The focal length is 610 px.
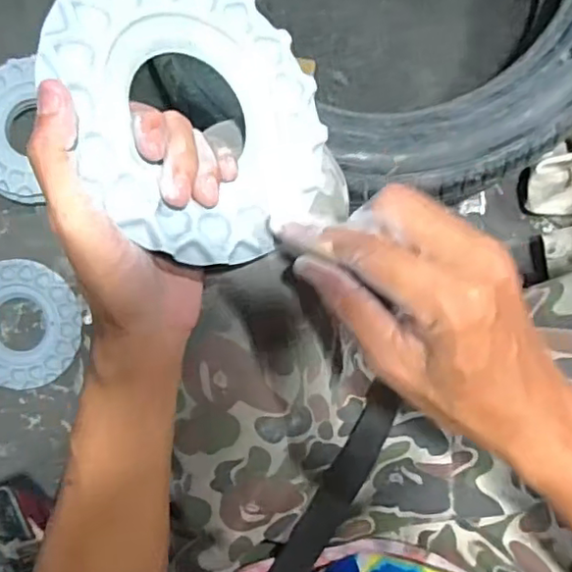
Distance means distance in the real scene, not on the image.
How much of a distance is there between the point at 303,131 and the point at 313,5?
1.668 ft

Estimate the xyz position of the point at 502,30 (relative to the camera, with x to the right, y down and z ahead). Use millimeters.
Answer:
(242, -291, 793)

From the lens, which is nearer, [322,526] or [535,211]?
[322,526]

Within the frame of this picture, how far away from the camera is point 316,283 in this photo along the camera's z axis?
1.029 ft

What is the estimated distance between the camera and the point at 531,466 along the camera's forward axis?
1.015ft

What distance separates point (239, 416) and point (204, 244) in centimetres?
11.6

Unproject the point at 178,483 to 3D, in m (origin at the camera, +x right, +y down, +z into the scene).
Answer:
(-0.069, 0.125, 0.370)

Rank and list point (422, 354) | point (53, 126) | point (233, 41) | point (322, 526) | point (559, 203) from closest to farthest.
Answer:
point (53, 126) < point (422, 354) < point (233, 41) < point (322, 526) < point (559, 203)

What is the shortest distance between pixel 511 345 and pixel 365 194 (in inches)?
14.42

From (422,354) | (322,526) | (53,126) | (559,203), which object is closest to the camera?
(53,126)

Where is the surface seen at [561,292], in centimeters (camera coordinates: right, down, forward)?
(18.2, 0.8, 45.4)

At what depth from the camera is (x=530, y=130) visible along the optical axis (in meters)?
0.628

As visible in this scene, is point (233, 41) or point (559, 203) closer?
point (233, 41)

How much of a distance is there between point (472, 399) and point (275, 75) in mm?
208

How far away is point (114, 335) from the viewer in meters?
0.286

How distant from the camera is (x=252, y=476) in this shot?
37.2 cm

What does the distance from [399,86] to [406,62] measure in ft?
0.099

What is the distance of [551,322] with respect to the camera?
0.459 m

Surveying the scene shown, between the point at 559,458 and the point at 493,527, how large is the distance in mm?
146

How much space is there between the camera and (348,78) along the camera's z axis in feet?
2.619

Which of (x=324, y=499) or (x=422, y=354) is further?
(x=324, y=499)

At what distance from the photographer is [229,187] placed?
1.084 ft

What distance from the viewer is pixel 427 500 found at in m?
0.412
